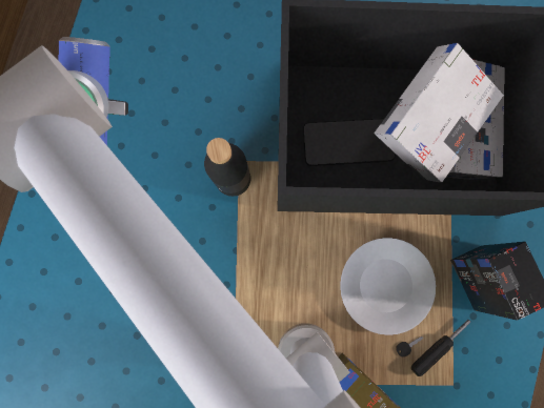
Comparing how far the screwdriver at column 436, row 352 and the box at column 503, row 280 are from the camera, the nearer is the box.
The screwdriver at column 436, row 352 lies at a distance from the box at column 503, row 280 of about 193 mm.
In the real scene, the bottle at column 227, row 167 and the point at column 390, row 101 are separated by 348 mm, point to point.
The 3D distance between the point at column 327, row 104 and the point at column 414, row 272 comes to 317 mm.
